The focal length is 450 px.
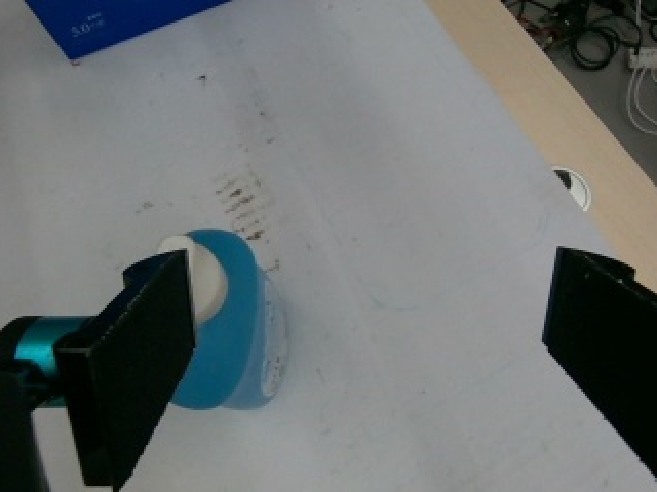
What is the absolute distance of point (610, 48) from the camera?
1261 mm

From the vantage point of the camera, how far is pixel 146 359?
78 mm

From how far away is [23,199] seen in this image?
40.2cm

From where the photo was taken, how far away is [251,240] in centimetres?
38.5

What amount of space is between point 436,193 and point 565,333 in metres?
0.313

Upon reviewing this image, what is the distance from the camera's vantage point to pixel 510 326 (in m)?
0.358

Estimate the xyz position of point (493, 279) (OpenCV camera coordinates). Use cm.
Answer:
(13.7, 2.8, 37.1)

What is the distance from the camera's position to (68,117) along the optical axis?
0.431 metres

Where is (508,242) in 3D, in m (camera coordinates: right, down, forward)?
(0.153, -0.003, 0.382)

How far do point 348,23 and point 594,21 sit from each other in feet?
3.883

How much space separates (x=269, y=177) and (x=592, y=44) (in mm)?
1289

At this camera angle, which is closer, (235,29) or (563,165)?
(563,165)

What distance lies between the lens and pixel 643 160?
1.153 metres

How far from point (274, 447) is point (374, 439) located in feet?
0.246

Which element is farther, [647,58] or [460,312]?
[647,58]

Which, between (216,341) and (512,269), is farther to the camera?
(512,269)

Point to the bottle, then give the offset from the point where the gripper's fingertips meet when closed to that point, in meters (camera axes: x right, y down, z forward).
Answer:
[230,308], offset (-0.050, 0.021, 0.082)

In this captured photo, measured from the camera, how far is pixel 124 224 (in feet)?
1.286
